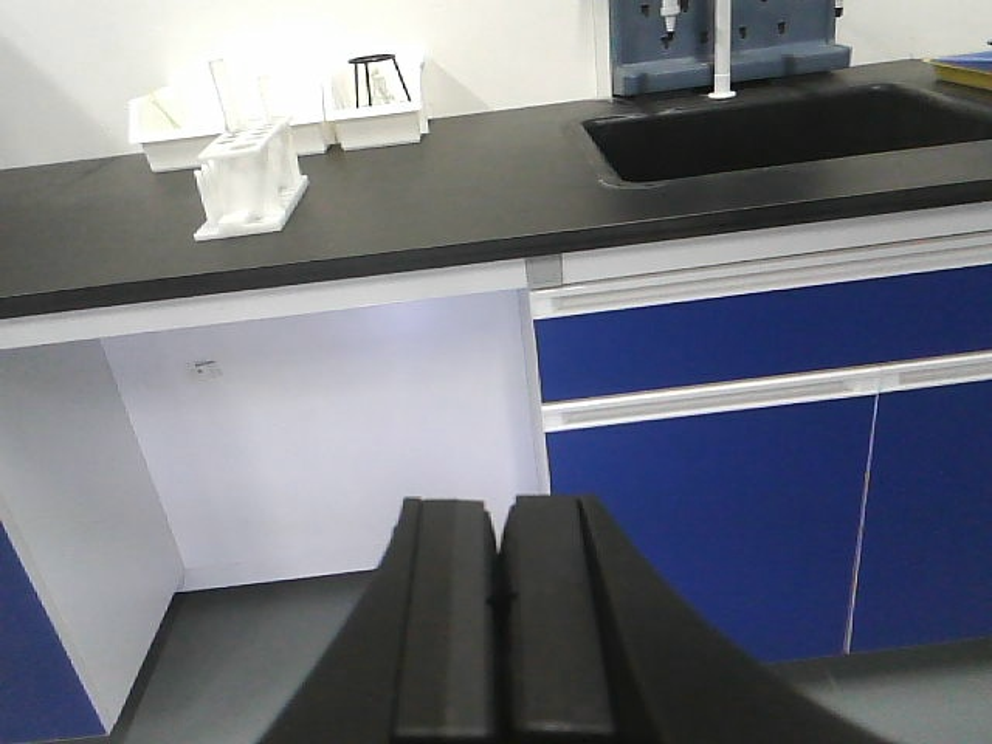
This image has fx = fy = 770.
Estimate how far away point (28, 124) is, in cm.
142.6
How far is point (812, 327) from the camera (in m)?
0.85
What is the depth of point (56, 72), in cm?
138.9
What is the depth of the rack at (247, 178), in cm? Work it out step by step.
Actual size ≈ 12.8 cm
Endpoints: (241, 131), (254, 234)
Apparent size = √((254 − 241)² + (234 − 131)²) = 104 px
Distance = focal length × actual size ÷ apparent size = 770 × 12.8 ÷ 104 = 94.8 cm
